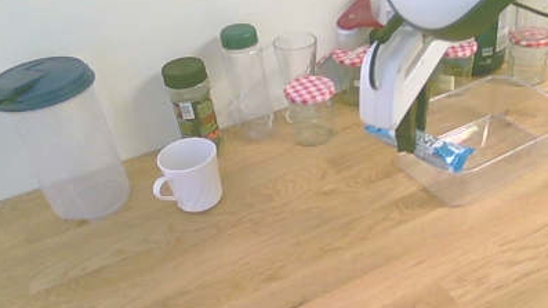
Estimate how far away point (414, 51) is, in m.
0.511
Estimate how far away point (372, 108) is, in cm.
50.7
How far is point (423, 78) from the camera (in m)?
0.559
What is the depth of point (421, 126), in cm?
63.9
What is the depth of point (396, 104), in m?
0.505
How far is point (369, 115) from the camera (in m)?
0.514
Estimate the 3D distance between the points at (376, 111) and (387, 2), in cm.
10.0
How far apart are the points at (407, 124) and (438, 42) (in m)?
0.095
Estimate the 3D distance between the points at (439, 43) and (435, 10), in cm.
22.6
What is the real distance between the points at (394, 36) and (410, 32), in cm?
2.4
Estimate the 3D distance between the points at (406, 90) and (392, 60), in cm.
5.0
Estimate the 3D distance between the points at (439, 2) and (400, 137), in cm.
28.4
